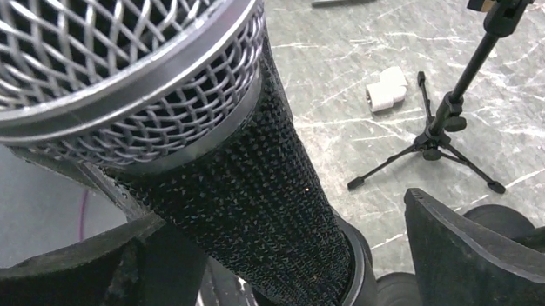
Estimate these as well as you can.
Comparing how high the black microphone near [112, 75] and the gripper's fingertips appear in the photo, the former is higher.
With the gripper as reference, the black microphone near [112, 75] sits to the left.
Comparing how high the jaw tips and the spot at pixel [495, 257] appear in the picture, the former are higher.
